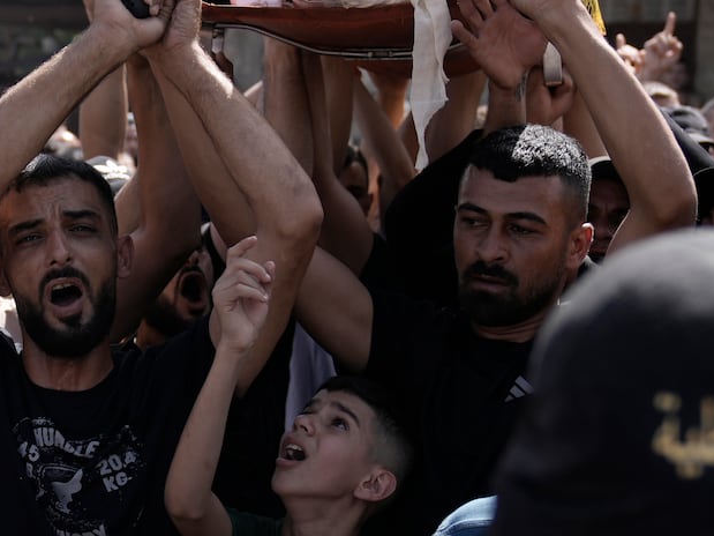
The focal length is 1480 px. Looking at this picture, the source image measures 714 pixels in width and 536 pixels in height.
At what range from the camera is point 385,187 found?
494 cm

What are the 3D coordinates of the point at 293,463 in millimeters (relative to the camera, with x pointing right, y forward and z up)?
(-135, 3136, -413)

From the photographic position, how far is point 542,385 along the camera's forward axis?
3.71 ft

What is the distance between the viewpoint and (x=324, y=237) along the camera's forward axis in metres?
3.77

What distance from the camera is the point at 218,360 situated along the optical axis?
2869 mm

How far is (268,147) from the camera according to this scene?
10.1ft

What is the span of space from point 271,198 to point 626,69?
0.85 meters

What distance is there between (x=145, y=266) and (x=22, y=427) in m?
0.85

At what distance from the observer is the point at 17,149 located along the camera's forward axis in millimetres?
2953

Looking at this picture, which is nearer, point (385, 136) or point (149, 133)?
point (149, 133)

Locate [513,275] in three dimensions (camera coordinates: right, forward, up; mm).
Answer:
(340, 3243, -16)

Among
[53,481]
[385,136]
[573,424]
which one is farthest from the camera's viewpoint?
[385,136]

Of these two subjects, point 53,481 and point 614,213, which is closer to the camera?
point 53,481

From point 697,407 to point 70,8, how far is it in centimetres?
1766

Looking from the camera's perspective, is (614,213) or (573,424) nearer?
(573,424)

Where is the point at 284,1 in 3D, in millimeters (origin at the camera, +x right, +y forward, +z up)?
(-160, 3238, 583)

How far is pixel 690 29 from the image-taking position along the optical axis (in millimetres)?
12469

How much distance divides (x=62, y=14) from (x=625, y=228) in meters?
16.1

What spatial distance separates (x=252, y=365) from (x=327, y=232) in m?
0.76

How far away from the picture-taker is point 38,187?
3.19 m

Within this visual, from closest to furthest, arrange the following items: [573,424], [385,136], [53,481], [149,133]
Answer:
[573,424] → [53,481] → [149,133] → [385,136]

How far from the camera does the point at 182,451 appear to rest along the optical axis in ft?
9.45

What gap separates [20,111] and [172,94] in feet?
1.36
